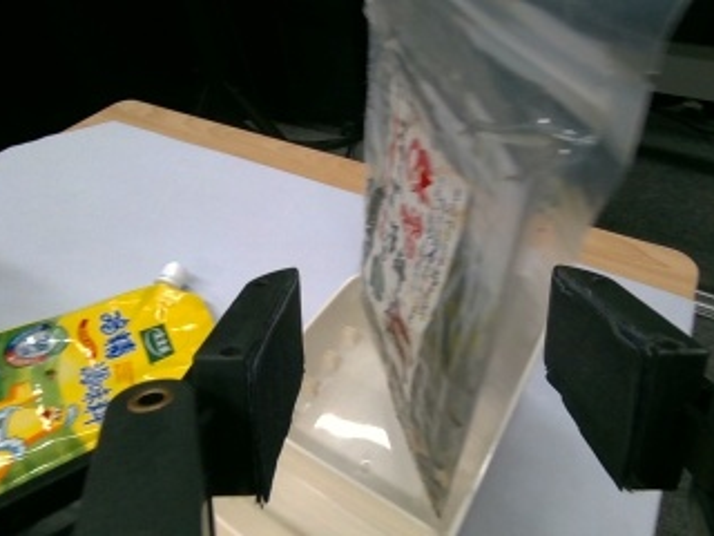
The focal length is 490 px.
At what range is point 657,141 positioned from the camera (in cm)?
167.5

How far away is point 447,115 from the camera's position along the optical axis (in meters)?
0.167

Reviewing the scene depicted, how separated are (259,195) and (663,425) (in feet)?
1.601

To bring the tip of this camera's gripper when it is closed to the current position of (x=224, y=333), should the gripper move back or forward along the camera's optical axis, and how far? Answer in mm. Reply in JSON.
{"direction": "back", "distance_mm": 36}

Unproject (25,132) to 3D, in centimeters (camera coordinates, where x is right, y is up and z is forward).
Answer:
(-83.7, 34.2, 127.0)

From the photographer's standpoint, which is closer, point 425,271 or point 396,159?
point 425,271

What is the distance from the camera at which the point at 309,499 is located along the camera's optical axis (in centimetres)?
28.8

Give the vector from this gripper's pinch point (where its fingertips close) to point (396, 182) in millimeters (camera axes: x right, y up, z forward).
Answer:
(2, 45, 106)

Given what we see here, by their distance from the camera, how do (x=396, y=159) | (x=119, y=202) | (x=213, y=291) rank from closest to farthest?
(x=396, y=159)
(x=213, y=291)
(x=119, y=202)

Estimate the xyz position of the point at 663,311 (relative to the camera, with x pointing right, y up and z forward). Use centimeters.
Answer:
(24.0, -3.4, 36.3)

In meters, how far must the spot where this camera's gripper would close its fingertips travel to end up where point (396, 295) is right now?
0.119

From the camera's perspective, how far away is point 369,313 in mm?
286

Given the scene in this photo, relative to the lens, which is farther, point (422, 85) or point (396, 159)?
point (396, 159)

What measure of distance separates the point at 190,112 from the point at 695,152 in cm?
172.4

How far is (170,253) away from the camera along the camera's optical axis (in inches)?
18.46

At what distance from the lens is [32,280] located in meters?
0.459

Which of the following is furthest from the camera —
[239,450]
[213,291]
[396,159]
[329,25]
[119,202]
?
[329,25]

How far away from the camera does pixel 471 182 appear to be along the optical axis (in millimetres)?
157

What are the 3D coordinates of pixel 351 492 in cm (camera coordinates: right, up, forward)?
(-0.3, -11.7, 25.3)

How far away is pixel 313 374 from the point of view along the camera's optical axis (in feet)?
1.115

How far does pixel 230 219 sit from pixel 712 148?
5.947 feet

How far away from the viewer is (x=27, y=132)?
1274 mm

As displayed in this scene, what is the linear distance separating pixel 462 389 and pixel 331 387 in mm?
181

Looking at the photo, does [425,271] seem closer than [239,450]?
No

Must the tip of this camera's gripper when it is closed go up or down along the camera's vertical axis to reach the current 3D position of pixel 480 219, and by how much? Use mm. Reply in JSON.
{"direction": "up", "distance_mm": 22}

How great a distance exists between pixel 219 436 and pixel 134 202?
1.703 feet

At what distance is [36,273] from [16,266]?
27mm
